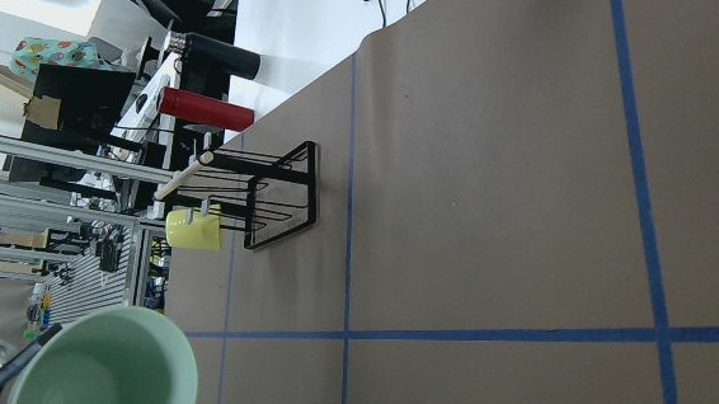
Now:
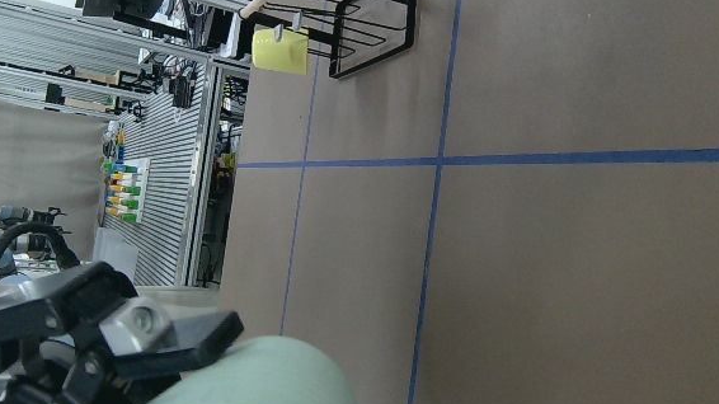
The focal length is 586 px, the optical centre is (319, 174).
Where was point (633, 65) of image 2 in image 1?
[492, 250]
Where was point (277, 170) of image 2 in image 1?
[200, 340]
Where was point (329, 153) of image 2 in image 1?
[248, 323]
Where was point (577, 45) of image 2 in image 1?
[447, 229]
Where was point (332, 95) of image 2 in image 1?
[248, 266]
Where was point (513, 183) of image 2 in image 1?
[410, 358]
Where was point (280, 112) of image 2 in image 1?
[201, 280]
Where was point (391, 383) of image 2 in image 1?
out of view
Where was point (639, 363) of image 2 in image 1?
out of view
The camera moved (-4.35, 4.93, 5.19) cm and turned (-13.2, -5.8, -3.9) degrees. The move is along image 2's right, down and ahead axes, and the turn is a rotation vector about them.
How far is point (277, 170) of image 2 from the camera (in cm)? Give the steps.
Match in image 1: (200, 340)
Lens distortion: small
Without the rotation = (200, 340) rotated by (13.2, 5.8, 3.9) degrees = (258, 193)
Parallax in y = 193 − 170 = 23 px
Pixels from centre = 193 − 174 = 19 px
Depth = (focal length × move down − pixels from centre × move ahead) / parallax = (586 × 4.93 − 19 × 5.19) / 23 = (2888.98 − 98.61) / 23 = 2790.37 / 23 = 121.3 cm
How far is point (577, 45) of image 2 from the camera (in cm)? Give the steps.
Match in image 1: (447, 229)
Lens distortion: small
Without the rotation = (447, 229) rotated by (13.2, 5.8, 3.9) degrees = (512, 104)
Parallax in x = 512 − 577 = -65 px
Pixels from centre = 512 − 319 = 193 px
Depth = (focal length × move right − pixels from centre × move ahead) / parallax = (586 × (-4.35) − 193 × 5.19) / (-65) = (-2549.1 − 1001.67) / (-65) = -3550.77 / (-65) = 54.6 cm
